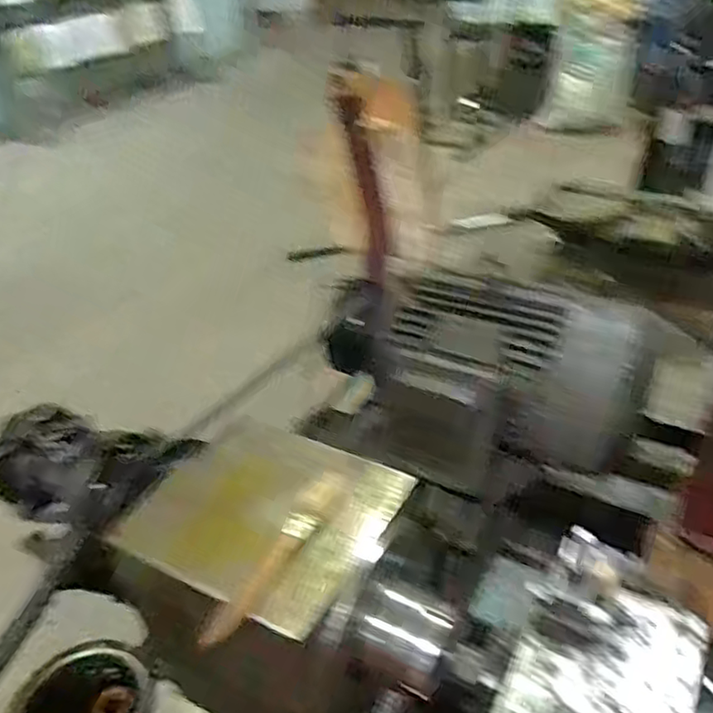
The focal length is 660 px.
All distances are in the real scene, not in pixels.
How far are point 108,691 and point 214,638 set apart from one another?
335mm

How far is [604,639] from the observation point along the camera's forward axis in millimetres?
490

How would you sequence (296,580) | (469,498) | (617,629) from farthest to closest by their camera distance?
(469,498), (617,629), (296,580)

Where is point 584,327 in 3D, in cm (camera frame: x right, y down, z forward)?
(22.4, -2.9, 65.4)

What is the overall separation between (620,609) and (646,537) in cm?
12.3

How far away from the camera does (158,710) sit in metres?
0.651

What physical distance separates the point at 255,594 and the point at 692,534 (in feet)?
1.310

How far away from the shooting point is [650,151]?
103.64 inches

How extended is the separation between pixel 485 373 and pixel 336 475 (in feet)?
0.798

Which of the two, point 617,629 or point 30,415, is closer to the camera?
point 617,629

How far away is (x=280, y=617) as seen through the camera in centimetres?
41.8

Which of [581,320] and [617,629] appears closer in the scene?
[617,629]

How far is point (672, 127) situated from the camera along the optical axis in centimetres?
249.2

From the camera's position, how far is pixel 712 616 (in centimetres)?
58.6

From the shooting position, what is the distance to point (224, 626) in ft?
1.356

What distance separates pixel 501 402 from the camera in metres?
0.685

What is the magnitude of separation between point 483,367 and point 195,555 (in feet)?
1.197

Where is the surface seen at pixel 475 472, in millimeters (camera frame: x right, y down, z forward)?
(124, 121, 692)

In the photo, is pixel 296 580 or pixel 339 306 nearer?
pixel 296 580

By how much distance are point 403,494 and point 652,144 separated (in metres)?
2.543

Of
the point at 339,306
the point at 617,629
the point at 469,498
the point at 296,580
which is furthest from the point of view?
the point at 339,306

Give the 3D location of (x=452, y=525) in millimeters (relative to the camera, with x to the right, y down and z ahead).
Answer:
(108, 189, 742)

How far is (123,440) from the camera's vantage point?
62.9cm
